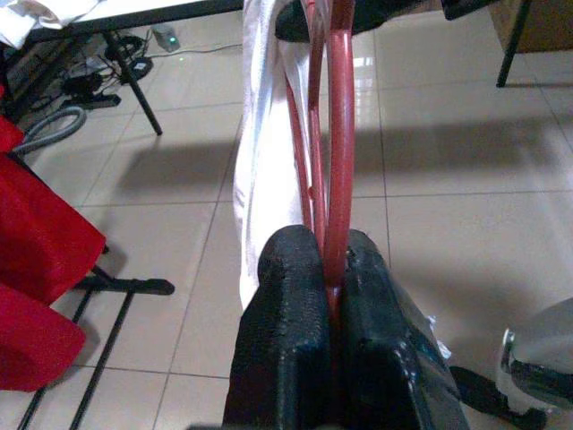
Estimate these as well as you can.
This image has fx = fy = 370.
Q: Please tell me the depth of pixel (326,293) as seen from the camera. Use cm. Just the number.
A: 6.6
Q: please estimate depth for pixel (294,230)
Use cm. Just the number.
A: 8.2
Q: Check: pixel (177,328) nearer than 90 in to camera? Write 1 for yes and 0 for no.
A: 1
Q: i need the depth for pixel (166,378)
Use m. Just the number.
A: 0.871
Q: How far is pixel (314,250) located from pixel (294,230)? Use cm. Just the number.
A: 0.9
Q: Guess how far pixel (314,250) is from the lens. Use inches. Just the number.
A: 2.9
